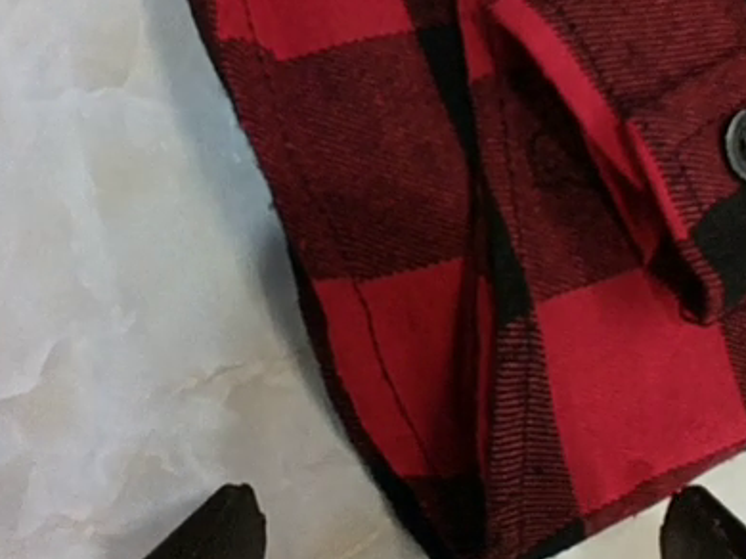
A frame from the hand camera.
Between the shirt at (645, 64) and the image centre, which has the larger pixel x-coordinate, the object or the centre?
the object

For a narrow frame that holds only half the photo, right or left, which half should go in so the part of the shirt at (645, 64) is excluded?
left

